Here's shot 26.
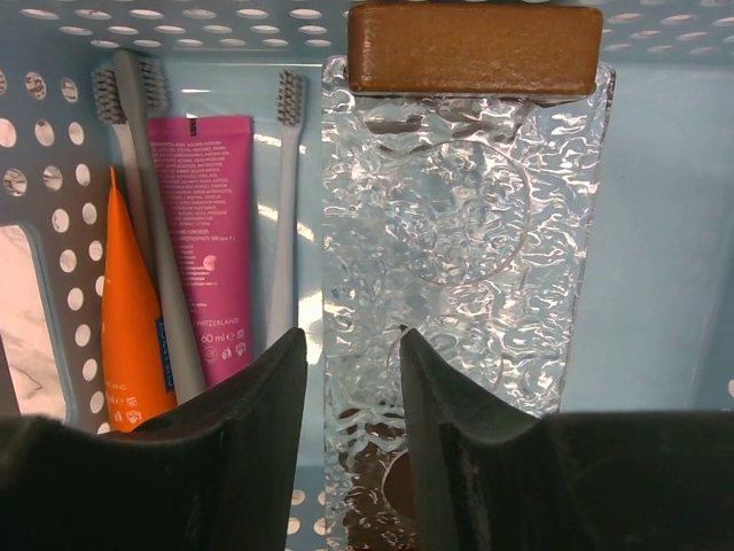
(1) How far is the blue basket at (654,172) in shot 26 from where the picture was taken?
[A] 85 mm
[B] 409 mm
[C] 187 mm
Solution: [C]
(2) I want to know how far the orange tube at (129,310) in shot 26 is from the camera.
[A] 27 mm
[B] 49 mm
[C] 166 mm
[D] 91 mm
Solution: [C]
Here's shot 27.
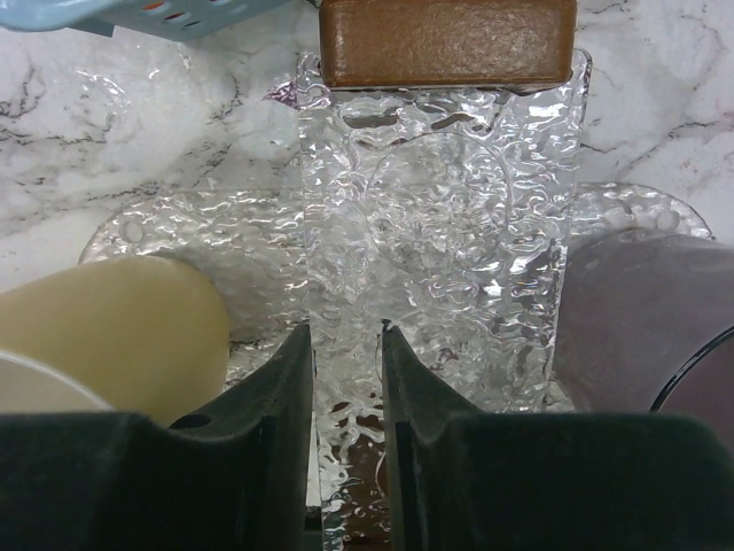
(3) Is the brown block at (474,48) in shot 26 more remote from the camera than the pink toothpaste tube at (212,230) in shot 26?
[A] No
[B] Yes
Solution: [A]
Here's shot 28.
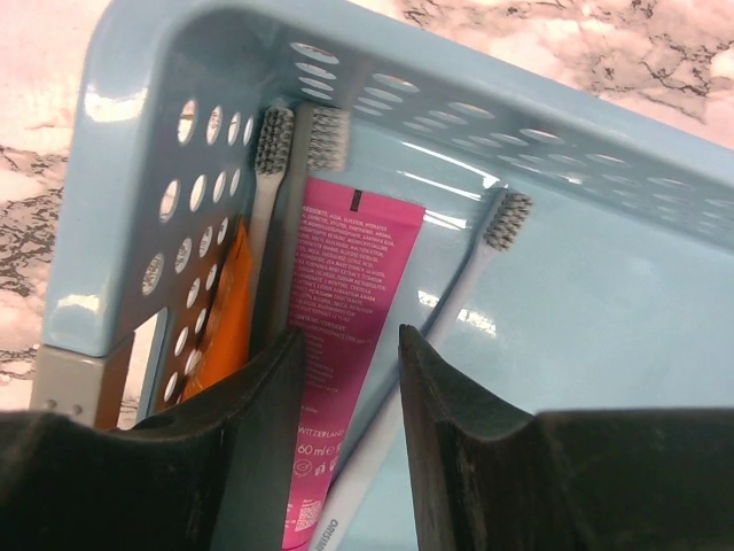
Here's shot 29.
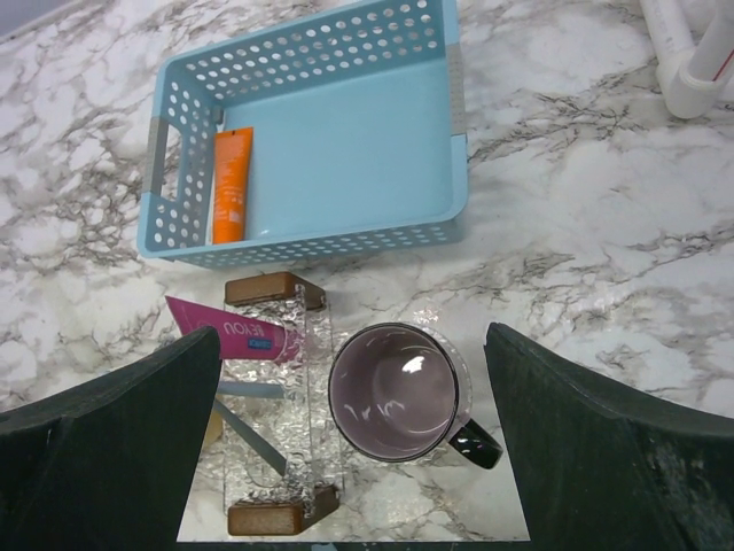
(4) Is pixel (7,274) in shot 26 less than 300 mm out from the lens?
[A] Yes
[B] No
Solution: [A]
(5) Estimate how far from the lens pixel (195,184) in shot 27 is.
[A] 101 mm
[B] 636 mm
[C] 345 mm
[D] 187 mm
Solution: [D]
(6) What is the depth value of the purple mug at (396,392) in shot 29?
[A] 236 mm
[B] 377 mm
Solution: [B]
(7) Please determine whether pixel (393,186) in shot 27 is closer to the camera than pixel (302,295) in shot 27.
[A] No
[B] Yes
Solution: [B]
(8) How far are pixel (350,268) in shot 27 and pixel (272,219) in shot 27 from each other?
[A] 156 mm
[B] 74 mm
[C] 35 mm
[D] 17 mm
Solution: [B]
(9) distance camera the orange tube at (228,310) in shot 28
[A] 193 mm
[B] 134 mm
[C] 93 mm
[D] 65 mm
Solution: [B]
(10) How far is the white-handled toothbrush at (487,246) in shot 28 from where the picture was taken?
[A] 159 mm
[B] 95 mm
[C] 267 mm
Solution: [A]
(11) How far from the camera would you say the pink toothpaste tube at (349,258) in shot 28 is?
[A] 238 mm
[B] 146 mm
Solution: [B]
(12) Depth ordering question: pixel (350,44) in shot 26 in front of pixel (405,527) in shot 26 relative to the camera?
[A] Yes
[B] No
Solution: [A]
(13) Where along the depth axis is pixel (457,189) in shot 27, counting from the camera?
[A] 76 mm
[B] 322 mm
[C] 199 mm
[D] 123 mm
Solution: [D]
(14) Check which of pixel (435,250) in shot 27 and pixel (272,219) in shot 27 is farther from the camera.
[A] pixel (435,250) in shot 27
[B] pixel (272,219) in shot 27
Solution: [B]
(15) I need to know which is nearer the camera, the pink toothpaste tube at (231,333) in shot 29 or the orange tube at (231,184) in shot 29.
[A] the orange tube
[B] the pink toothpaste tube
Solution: [B]
